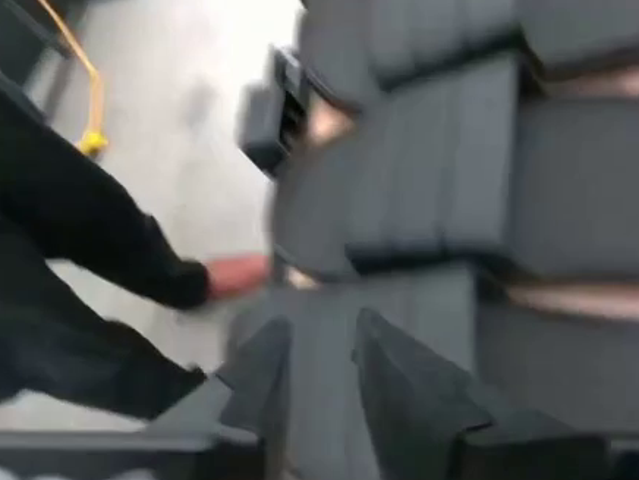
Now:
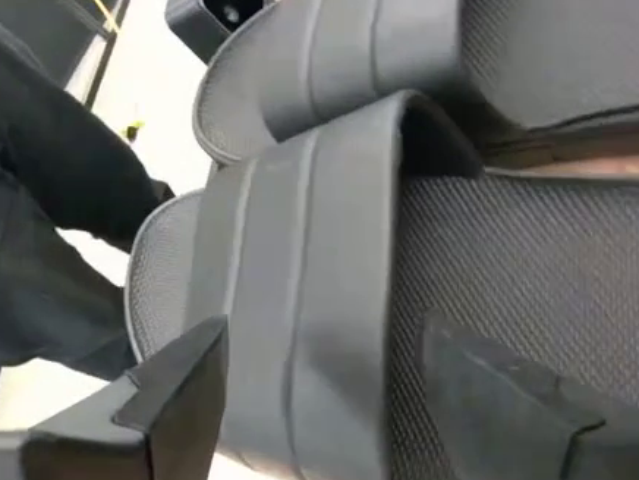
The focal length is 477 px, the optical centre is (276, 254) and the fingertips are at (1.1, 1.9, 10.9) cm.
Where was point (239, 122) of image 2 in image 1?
[312, 241]
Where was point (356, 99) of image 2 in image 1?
[425, 254]
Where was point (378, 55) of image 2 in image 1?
[446, 233]
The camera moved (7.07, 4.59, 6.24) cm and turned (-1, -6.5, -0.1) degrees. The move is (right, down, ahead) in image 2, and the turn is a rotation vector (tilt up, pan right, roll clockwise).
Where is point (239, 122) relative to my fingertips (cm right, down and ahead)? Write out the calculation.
In image 1: (312, 241)
Lens distortion: small
Corrected for the turn = (312, 241) rotated by (1, 6.5, 0.1) degrees = (367, 233)
Shift in x = 367 − 239 = 128 px
Pixels from centre = 367 − 276 = 91 px
Depth = (focal length × move right − pixels from centre × move ahead) ÷ shift = (477 × 7.07 − 91 × 6.24) ÷ 128 = (3372.39 − 567.84) ÷ 128 = 2804.55 ÷ 128 = 21.9 cm
Right of the camera = (x − centre x) × depth ÷ focal length = (239 − 276) × 21.9 ÷ 477 = -1.7 cm
Down from the camera = (y − centre y) × depth ÷ focal length = (122 − 254) × 21.9 ÷ 477 = -6.1 cm
Offset = (right, down, depth) − fingertips = (-1.7, -6.1, 21.9) − (1.1, 1.9, 10.9) = (-2.8, -8.0, 11.0) cm
Between the fingers? no
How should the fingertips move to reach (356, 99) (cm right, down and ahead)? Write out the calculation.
In image 1: (425, 254)
Lens distortion: small
Corrected for the turn = (425, 254) rotated by (1, 6.5, 0.1) degrees = (487, 246)
Shift in y = 246 − 99 = 147 px
Pixels from centre = 246 − 254 = -8 px
Depth = (focal length × move down − pixels from centre × move ahead) ÷ shift = (477 × 4.59 − (-8) × 6.24) ÷ 147 = (2189.43 − (-49.92)) ÷ 147 = 2239.35 ÷ 147 = 15.2 cm
Right of the camera = (x − centre x) × depth ÷ focal length = (356 − 276) × 15.2 ÷ 477 = 2.5 cm
Down from the camera = (y − centre y) × depth ÷ focal length = (99 − 254) × 15.2 ÷ 477 = -4.9 cm
Offset = (right, down, depth) − fingertips = (2.5, -4.9, 15.2) − (1.1, 1.9, 10.9) = (1.4, -6.8, 4.3) cm
Between the fingers? no
